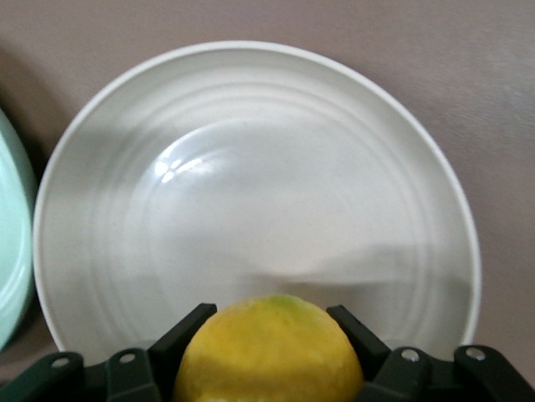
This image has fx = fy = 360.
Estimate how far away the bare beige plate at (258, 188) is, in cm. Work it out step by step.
Physical span ≈ 19.2 cm
Opposite edges: (36, 204), (464, 197)
Span in the image = √((464 - 36)² + (204 - 197)²) = 428 px
Distance = focal length · physical span / span in the image = 360 · 19.2 / 428 = 16.1 cm
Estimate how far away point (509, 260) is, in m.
0.167
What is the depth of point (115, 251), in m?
0.181
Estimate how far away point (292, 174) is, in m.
0.167
